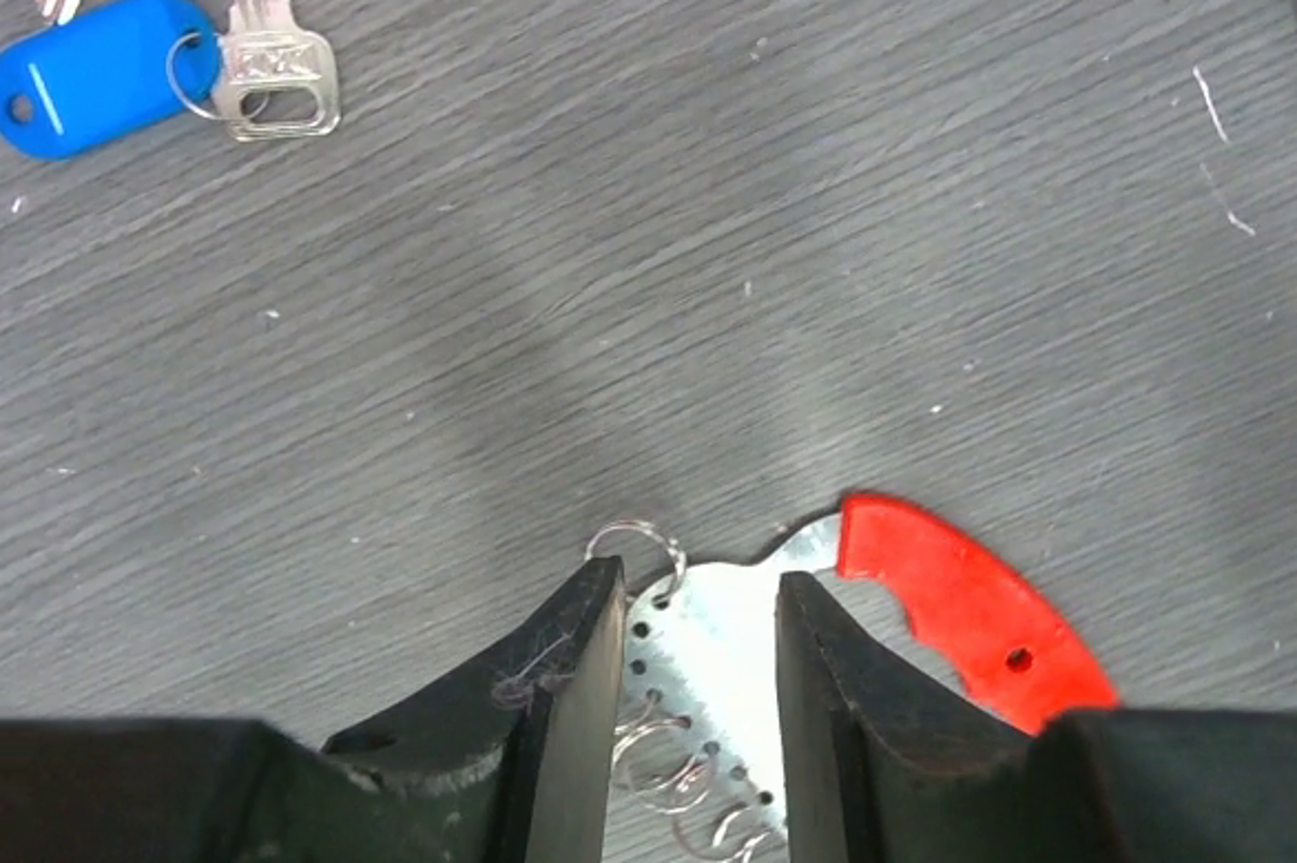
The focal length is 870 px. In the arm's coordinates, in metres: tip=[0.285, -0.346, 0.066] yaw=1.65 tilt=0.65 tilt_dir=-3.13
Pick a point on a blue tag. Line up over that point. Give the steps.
Blue tag: at (85, 82)
Going straight down, the gripper lands at: (686, 503)
Gap right in the image ≈ -0.118 m
Gap up in the image ≈ 0.088 m
Image right, in the arm's axes = (cos(yaw), sin(yaw)) = (cos(1.65), sin(1.65)) = (-0.079, 0.997)
Image up, in the arm's axes = (-sin(yaw), cos(yaw)) = (-0.997, -0.079)
Move = gap right × image right + gap up × image up = -0.118 × (-0.079, 0.997) + 0.088 × (-0.997, -0.079) = (-0.078, -0.125) m
Goal = tip + move = (0.285, -0.346) + (-0.078, -0.125) = (0.207, -0.471) m
Distance to move = √((-0.078)² + (-0.125)²) = 0.147 m
Lined up to begin with (within 0.02 m)? 0.147 ≥ 0.02, so no
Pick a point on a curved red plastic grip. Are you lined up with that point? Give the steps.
Curved red plastic grip: at (1025, 667)
Going straight down, the gripper lands at: (686, 503)
Gap right in the image ≈ 0.083 m
Gap up in the image ≈ -0.041 m
Image right, in the arm's axes = (cos(yaw), sin(yaw)) = (cos(1.65), sin(1.65)) = (-0.079, 0.997)
Image up, in the arm's axes = (-sin(yaw), cos(yaw)) = (-0.997, -0.079)
Move = gap right × image right + gap up × image up = 0.083 × (-0.079, 0.997) + (-0.041) × (-0.997, -0.079) = (0.034, 0.086) m
Goal = tip + move = (0.285, -0.346) + (0.034, 0.086) = (0.319, -0.260) m
Distance to move = √(0.034² + 0.086²) = 0.092 m
Lined up (within 0.02 m)? 0.092 ≥ 0.02, so no
